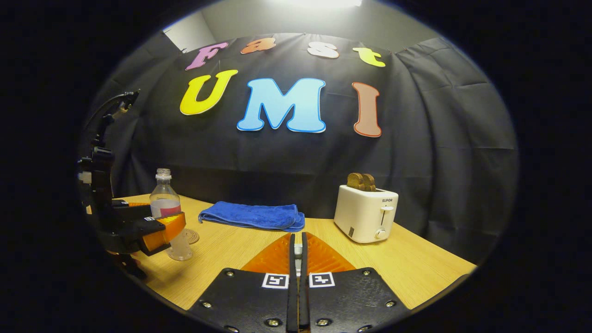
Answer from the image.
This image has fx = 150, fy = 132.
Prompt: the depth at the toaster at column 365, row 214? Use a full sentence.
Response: The distance between the lens and the toaster at column 365, row 214 is 325 mm.

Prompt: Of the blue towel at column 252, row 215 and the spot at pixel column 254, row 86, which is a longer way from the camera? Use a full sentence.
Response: Checking the blue towel at column 252, row 215 against the spot at pixel column 254, row 86, the farther from the camera turns out to be the spot at pixel column 254, row 86.

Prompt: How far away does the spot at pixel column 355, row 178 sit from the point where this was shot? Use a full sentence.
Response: The estimated depth of the spot at pixel column 355, row 178 from the camera is 431 mm.

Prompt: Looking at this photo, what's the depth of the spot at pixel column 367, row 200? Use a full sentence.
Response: The camera is separated from the spot at pixel column 367, row 200 by 327 mm.

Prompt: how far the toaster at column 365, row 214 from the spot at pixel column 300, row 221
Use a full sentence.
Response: The toaster at column 365, row 214 and the spot at pixel column 300, row 221 sit about 223 mm from each other.

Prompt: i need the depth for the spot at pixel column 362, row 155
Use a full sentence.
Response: In this image, the depth of the spot at pixel column 362, row 155 is roughly 563 mm.

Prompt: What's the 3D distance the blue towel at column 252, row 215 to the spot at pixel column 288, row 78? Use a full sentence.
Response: The estimated distance from the spot at pixel column 288, row 78 to the blue towel at column 252, row 215 is 663 mm.

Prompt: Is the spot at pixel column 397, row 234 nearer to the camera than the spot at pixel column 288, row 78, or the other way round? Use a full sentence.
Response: Of the spot at pixel column 397, row 234 and the spot at pixel column 288, row 78, the one nearer the lens is the spot at pixel column 397, row 234.

